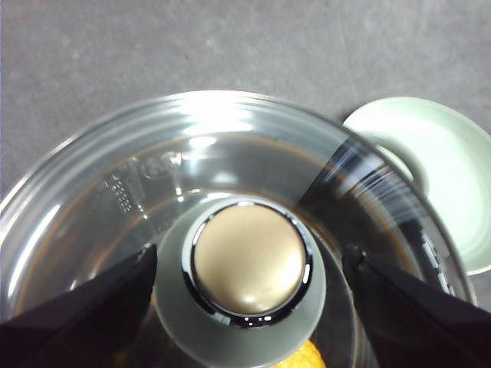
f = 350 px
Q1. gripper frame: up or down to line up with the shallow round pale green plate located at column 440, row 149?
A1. Down

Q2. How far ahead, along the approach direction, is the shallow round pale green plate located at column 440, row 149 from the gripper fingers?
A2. 27.8 cm

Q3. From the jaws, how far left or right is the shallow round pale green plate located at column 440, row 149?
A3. Right: 21.8 cm

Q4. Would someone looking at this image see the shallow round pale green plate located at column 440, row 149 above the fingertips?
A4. Yes

